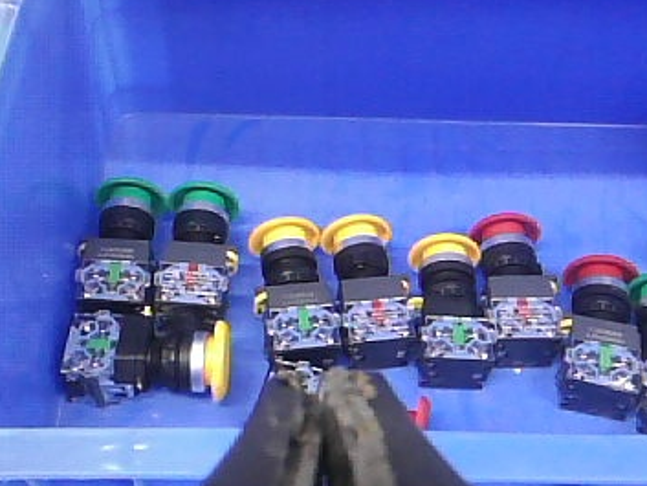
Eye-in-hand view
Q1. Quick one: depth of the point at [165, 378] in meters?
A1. Approximately 0.420 m

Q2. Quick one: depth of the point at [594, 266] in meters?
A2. Approximately 0.466 m

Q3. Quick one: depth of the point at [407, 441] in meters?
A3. Approximately 0.096 m

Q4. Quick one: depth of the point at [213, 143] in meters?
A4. Approximately 0.546 m

